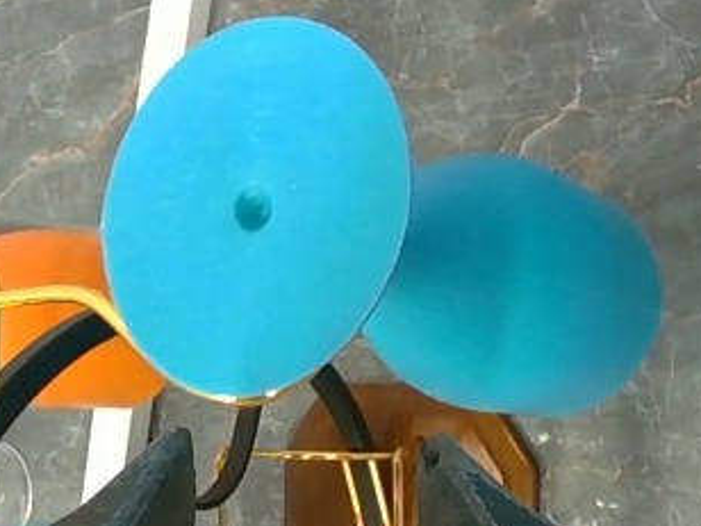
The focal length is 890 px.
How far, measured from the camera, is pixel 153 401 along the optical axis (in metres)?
0.533

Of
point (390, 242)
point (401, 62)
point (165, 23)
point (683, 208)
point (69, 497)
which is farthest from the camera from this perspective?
point (69, 497)

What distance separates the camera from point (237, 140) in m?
0.175

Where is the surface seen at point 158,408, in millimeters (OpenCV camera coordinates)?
(-117, 89, 531)

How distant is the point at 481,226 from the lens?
0.757ft

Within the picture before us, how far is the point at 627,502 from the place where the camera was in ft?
1.251

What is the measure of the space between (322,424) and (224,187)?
0.300 m

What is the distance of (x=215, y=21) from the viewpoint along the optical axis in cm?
53.3

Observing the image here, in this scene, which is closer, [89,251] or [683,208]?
[89,251]

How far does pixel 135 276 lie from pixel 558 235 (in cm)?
11.5

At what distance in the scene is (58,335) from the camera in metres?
0.243

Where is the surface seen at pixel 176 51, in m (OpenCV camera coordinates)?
(-0.100, -0.121, 0.522)

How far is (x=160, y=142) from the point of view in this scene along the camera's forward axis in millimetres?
185

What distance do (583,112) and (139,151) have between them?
271 millimetres

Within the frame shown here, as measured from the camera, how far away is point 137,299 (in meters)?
0.182

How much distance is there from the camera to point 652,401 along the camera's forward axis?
1.248 feet

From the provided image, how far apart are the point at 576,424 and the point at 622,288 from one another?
15.3 cm

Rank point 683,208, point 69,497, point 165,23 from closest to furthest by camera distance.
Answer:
point 683,208, point 165,23, point 69,497

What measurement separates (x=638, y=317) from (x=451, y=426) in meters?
0.165

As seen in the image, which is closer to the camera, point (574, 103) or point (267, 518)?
point (574, 103)

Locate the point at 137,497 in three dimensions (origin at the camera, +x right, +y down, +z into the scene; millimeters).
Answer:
(-27, 29, 108)

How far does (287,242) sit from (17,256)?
0.216 metres

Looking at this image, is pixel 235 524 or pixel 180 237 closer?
pixel 180 237
